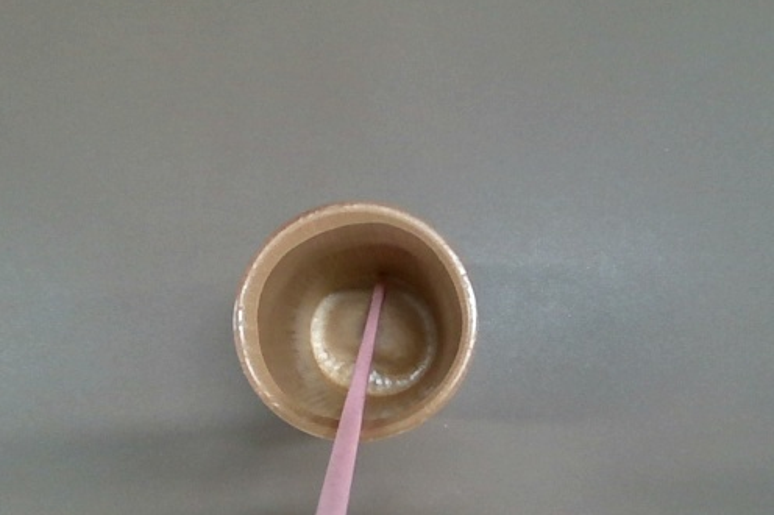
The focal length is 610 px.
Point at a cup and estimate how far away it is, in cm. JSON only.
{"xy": [453, 365], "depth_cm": 20.2}
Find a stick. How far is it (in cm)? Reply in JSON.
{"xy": [337, 478], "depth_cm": 15.1}
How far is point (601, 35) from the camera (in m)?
0.328
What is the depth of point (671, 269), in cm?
32.3
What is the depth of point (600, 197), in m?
0.325
